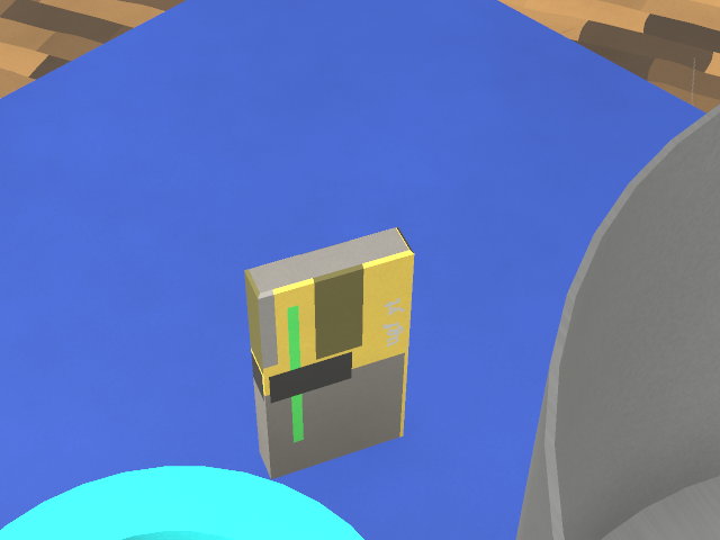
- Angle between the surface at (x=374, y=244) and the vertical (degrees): 90°
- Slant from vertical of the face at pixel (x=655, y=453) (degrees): 1°
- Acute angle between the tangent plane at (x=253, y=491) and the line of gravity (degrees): 90°
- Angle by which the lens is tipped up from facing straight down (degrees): 43°
